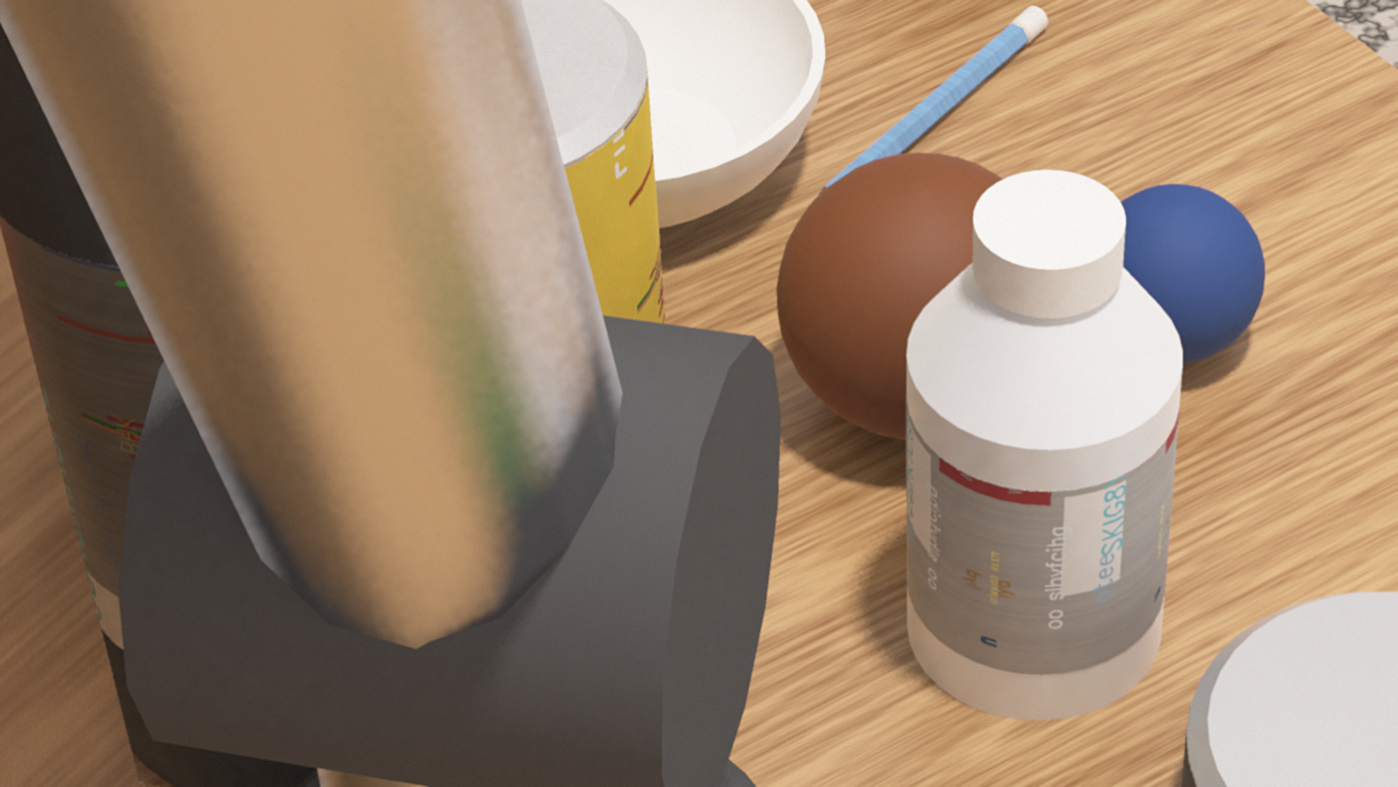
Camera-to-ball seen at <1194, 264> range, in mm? 770 mm.
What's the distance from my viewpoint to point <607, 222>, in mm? 718 mm.
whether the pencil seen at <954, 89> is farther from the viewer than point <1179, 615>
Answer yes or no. Yes.
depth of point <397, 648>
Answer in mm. 540 mm.
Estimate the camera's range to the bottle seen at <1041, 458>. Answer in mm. 666 mm.
